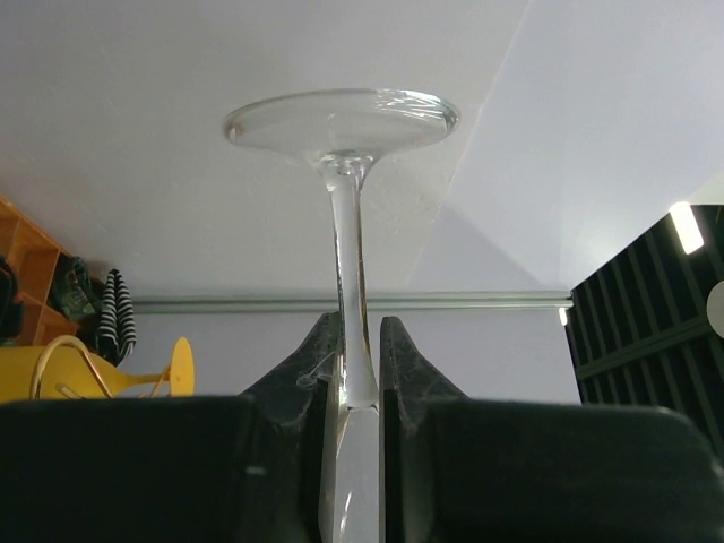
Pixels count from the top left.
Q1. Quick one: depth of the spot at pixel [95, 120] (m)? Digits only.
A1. 0.430

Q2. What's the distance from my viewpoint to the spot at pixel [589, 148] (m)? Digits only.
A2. 0.516

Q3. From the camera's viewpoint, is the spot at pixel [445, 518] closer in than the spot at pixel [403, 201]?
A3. yes

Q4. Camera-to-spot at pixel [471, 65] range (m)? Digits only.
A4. 0.396

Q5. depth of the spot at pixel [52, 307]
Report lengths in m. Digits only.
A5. 0.592

